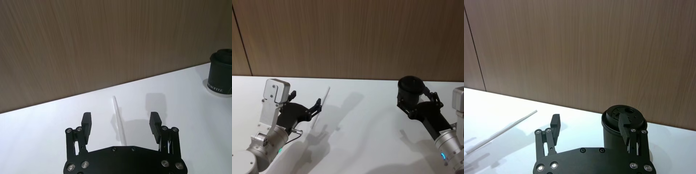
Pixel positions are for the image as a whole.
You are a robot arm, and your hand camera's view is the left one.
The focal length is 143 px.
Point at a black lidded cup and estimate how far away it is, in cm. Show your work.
Pixel: (221, 78)
Opposite edges: (219, 49), (219, 93)
Size in pixels = 93 - 49 = 44 px
Physical size: about 10.9 cm
Distance from the camera = focal length * physical size / size in pixels = 143 * 10.9 / 44 = 35.4 cm
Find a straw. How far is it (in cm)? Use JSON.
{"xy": [119, 119], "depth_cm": 32.9}
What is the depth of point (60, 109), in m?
0.376
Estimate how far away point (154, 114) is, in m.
0.174
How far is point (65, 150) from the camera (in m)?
0.273
